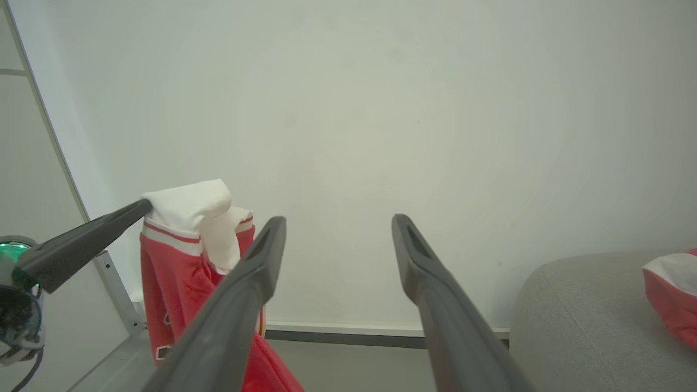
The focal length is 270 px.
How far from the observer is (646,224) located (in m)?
0.48

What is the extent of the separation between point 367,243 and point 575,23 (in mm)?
550

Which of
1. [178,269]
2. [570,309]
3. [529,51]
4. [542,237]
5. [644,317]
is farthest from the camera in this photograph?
[542,237]

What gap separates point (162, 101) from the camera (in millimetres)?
654

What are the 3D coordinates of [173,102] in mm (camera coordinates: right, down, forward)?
(-435, -286, 646)

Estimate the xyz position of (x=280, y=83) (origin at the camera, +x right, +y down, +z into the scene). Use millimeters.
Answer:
(-149, -290, 568)

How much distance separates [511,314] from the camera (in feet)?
1.99

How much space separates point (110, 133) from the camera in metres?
0.73

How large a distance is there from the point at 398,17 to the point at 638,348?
1.922 ft

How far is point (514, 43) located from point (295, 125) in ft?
1.44

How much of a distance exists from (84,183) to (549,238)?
121.2 centimetres

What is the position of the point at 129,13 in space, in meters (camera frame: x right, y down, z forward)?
(-0.524, -0.486, 0.598)

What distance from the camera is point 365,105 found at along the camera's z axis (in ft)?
1.77

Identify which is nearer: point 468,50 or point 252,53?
point 468,50

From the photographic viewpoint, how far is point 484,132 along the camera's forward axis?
50.1cm

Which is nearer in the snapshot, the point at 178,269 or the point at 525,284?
the point at 178,269

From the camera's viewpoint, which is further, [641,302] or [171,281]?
[641,302]

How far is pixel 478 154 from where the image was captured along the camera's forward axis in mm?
517

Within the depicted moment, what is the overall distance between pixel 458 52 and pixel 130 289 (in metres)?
1.16

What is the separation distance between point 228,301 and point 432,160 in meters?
0.53

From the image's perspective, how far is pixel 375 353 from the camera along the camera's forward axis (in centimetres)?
71.2

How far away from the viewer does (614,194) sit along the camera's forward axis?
1.569 feet

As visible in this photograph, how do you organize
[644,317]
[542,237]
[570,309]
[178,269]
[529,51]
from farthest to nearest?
[542,237], [529,51], [570,309], [644,317], [178,269]
